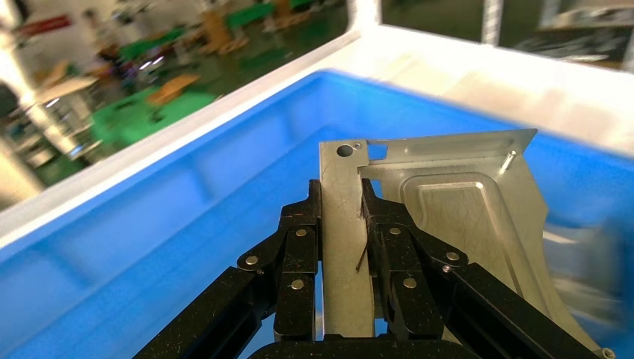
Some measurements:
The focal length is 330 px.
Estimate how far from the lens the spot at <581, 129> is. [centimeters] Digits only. 42.5
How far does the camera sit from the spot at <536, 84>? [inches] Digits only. 20.2
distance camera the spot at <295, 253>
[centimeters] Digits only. 10.9
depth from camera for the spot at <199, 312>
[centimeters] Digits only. 8.6
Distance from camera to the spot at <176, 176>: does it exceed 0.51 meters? no
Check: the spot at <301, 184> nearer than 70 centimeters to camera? yes
